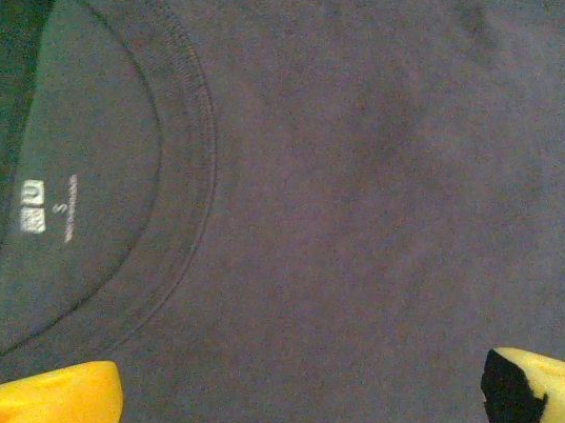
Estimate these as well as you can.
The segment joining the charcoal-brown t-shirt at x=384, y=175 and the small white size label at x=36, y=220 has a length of 17 centimeters.
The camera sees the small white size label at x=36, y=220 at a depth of 19 centimeters.
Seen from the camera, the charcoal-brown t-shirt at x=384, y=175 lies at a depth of 21 centimeters.
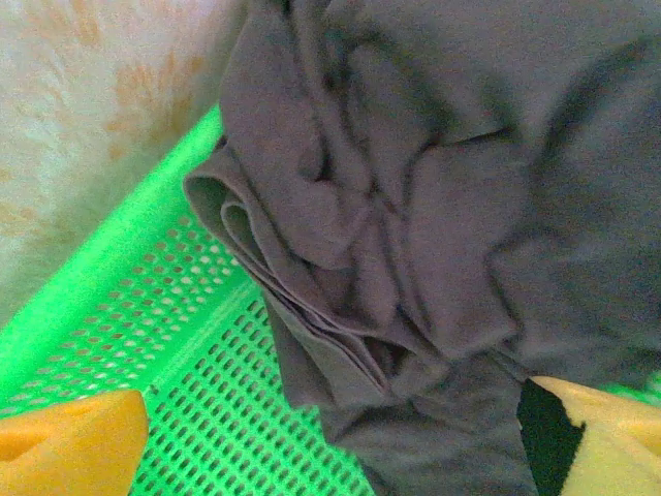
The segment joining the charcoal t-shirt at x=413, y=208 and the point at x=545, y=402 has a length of 10 centimeters.
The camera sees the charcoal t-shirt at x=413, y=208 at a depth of 17 centimeters.
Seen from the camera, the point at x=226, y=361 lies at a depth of 24 centimeters.
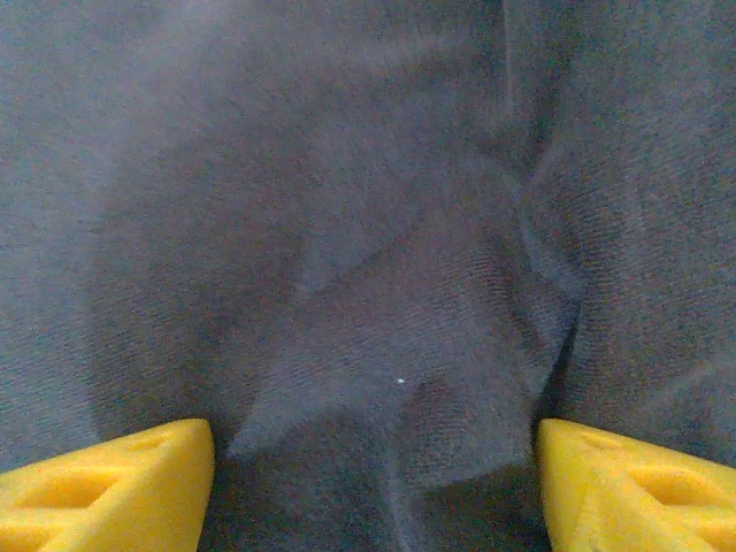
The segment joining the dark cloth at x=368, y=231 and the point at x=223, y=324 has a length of 4 centimeters.
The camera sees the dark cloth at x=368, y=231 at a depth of 10 centimeters.
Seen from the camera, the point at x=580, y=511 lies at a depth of 7 centimeters.
